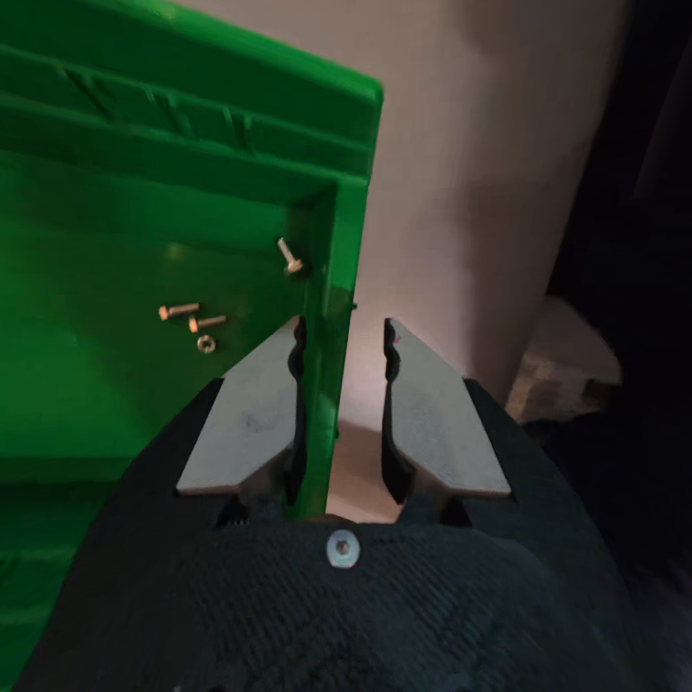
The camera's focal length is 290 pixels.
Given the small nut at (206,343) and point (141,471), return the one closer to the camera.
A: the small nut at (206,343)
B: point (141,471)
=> B
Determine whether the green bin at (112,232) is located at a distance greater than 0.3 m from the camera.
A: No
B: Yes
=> A
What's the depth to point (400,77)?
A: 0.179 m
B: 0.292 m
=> A
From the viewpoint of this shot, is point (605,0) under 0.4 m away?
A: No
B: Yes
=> B
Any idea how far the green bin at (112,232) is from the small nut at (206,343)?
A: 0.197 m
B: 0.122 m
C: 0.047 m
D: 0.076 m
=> D
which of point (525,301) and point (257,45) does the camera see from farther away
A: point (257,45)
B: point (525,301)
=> B
